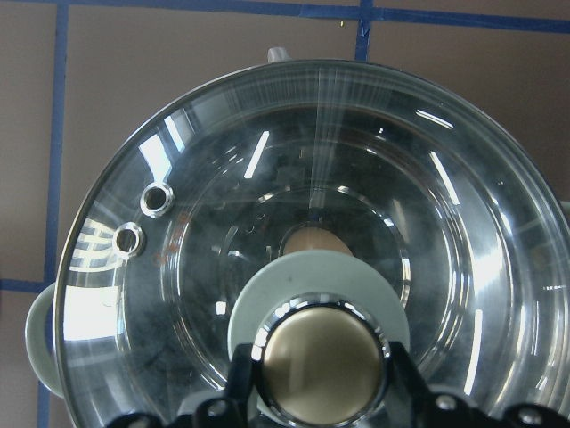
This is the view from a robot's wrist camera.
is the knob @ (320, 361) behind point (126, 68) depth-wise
No.
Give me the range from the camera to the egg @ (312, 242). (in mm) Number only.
278
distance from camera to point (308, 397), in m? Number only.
0.14
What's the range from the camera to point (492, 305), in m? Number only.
0.22
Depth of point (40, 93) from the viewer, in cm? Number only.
33
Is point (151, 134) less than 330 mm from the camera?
Yes.
